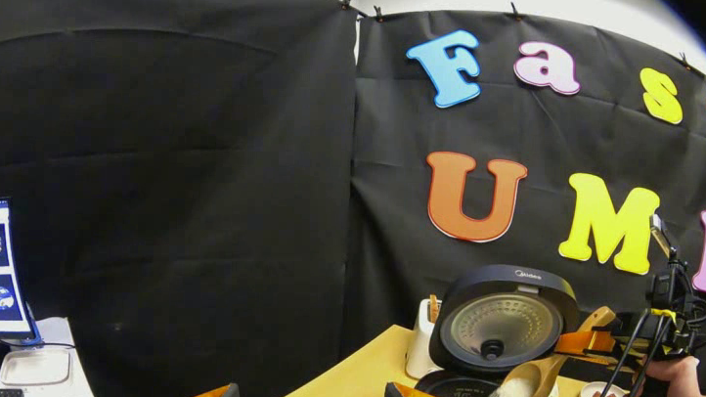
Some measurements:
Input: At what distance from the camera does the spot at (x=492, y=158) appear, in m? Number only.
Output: 0.901
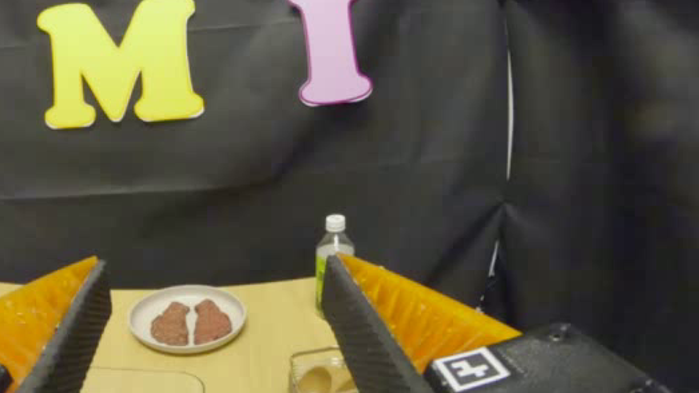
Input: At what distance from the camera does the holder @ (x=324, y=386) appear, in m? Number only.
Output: 0.481
